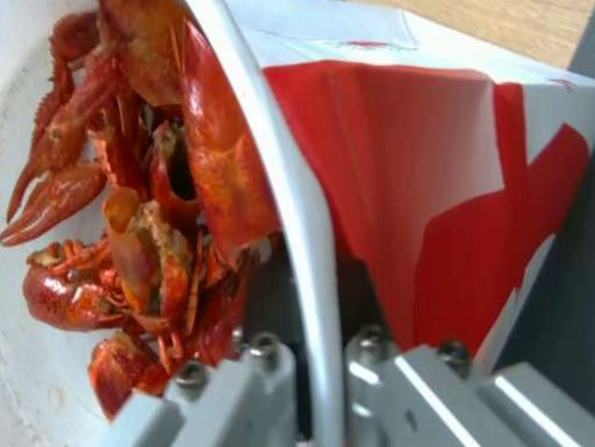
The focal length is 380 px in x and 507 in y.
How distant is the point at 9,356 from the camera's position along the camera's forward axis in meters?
0.18

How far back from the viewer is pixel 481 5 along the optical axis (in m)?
0.38

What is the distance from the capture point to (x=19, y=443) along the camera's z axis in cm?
17.6

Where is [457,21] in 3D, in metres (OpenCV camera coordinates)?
(0.161, -0.153, 0.394)

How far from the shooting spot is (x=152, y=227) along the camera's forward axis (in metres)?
0.14

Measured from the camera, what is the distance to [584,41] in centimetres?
30.9

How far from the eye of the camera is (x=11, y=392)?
176 mm

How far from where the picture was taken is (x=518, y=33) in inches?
13.76

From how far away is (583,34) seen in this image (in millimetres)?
310

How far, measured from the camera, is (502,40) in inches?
14.20
